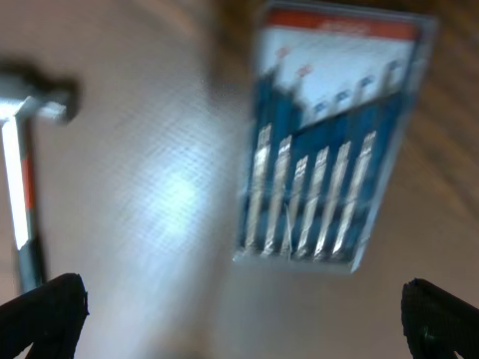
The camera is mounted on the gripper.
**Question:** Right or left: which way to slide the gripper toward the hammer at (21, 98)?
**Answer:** left

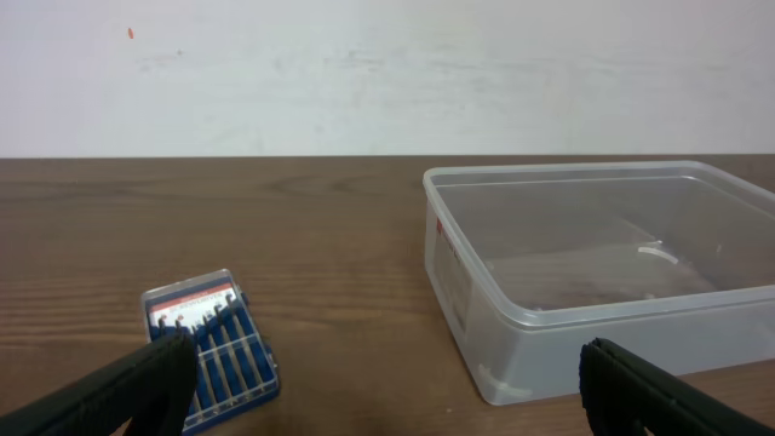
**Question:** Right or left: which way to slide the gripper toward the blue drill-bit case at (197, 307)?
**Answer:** left

